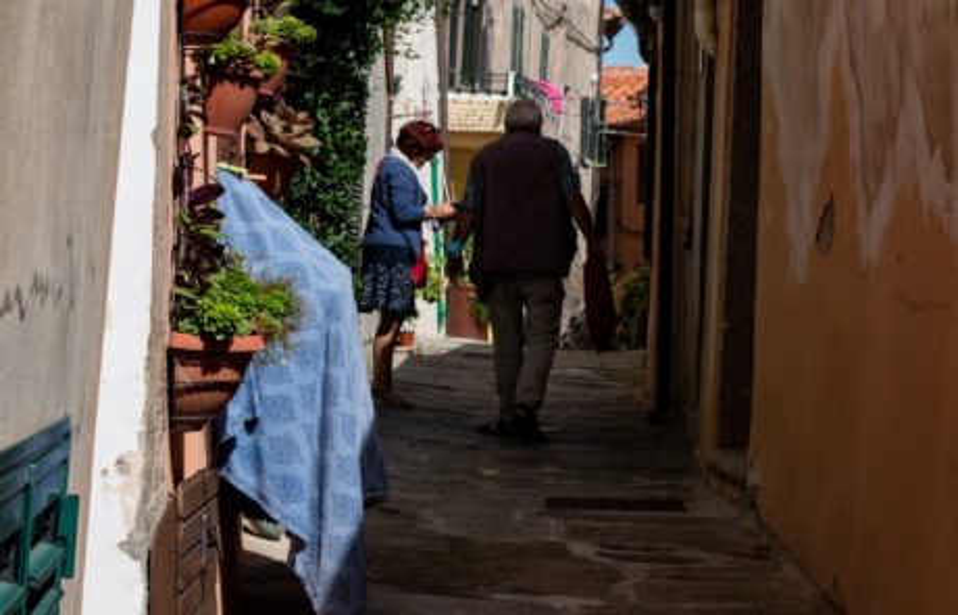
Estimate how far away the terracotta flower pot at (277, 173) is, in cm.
644.1
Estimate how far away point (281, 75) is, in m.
5.848
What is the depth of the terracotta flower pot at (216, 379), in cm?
432.0
